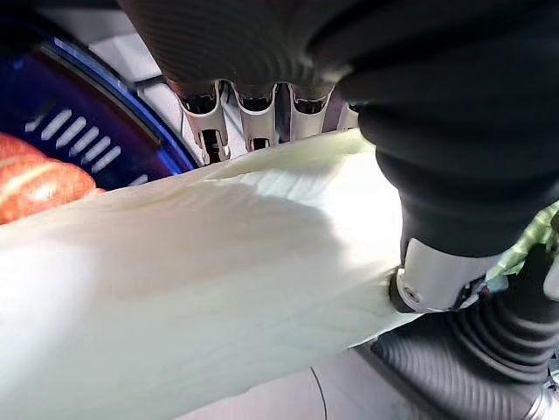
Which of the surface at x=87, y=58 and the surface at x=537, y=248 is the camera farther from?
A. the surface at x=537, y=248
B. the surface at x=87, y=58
B. the surface at x=87, y=58
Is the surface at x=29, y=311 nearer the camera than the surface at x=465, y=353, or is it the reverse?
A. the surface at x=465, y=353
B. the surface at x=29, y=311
B. the surface at x=29, y=311
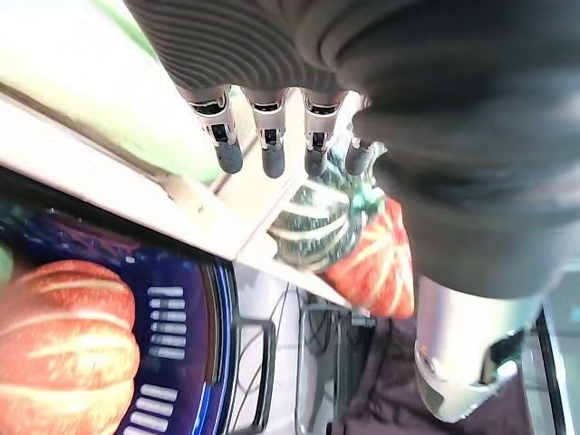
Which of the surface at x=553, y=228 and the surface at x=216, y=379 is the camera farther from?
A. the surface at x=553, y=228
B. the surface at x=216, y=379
B. the surface at x=216, y=379
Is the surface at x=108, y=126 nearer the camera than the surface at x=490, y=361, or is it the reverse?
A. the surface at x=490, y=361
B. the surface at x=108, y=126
A. the surface at x=490, y=361
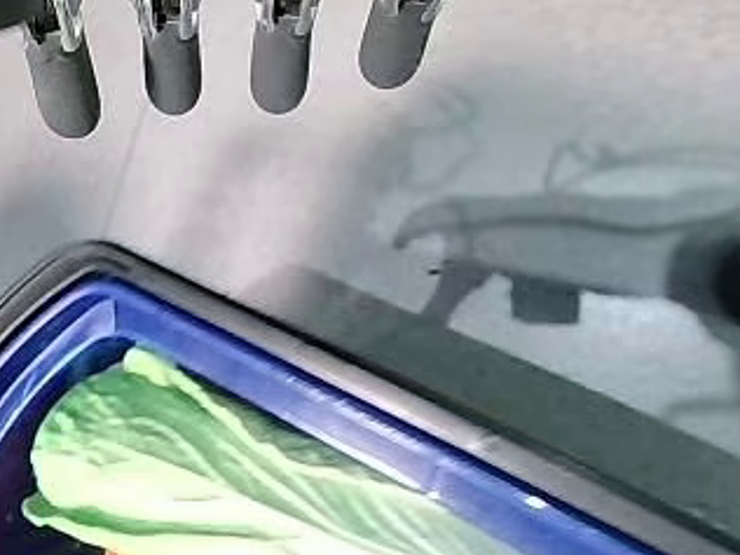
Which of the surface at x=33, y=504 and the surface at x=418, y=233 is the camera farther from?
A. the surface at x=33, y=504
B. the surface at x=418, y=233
B. the surface at x=418, y=233
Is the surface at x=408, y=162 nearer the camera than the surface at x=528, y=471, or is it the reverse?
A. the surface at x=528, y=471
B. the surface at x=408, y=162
A. the surface at x=528, y=471
